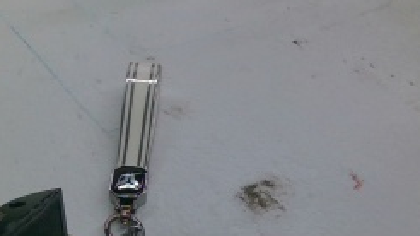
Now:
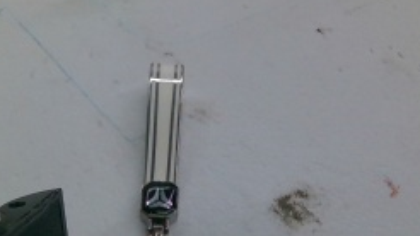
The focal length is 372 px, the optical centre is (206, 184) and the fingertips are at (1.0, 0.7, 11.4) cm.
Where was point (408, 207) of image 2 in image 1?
[371, 199]
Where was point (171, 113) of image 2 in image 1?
[145, 108]
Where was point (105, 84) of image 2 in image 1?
[87, 83]
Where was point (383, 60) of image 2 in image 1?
[355, 69]
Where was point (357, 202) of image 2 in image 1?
[322, 193]
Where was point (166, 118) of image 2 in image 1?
[139, 112]
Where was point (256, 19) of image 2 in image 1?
[237, 31]
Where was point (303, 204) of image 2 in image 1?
[268, 192]
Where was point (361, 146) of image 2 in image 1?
[328, 143]
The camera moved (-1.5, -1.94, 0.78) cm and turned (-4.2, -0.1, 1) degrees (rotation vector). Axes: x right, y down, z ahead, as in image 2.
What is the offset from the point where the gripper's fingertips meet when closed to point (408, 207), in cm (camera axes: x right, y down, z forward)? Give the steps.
In image 1: (371, 199)
Lens distortion: small
Corrected for the turn = (371, 199) rotated by (4.2, 0.1, -1) degrees = (372, 169)
Shift in y = 169 − 207 = -38 px
Pixels from centre = 169 − 184 = -15 px
Depth = (focal length × move down − pixels from centre × move ahead) ÷ shift = (372 × (-1.94) − (-15) × 0.78) ÷ (-38) = (-721.68 − (-11.7)) ÷ (-38) = -709.98 ÷ (-38) = 18.7 cm
Right of the camera = (x − centre x) × depth ÷ focal length = (408 − 206) × 18.7 ÷ 372 = 10.2 cm
Down from the camera = (y − centre y) × depth ÷ focal length = (207 − 184) × 18.7 ÷ 372 = 1.2 cm
Offset = (right, down, depth) − fingertips = (10.2, 1.2, 18.7) − (1.0, 0.7, 11.4) = (9.2, 0.5, 7.3) cm
Between the fingers? no
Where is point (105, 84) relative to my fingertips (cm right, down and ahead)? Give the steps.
In image 1: (87, 83)
Lens distortion: small
Corrected for the turn = (87, 83) rotated by (4.2, 0.1, -1) degrees = (83, 55)
Shift in y = 55 − 84 = -29 px
Pixels from centre = 55 − 184 = -129 px
Depth = (focal length × move down − pixels from centre × move ahead) ÷ shift = (372 × (-1.94) − (-129) × 0.78) ÷ (-29) = (-721.68 − (-100.62)) ÷ (-29) = -621.06 ÷ (-29) = 21.4 cm
Right of the camera = (x − centre x) × depth ÷ focal length = (105 − 206) × 21.4 ÷ 372 = -5.8 cm
Down from the camera = (y − centre y) × depth ÷ focal length = (84 − 184) × 21.4 ÷ 372 = -5.8 cm
Offset = (right, down, depth) − fingertips = (-5.8, -5.8, 21.4) − (1.0, 0.7, 11.4) = (-6.8, -6.5, 10.0) cm
Between the fingers? no
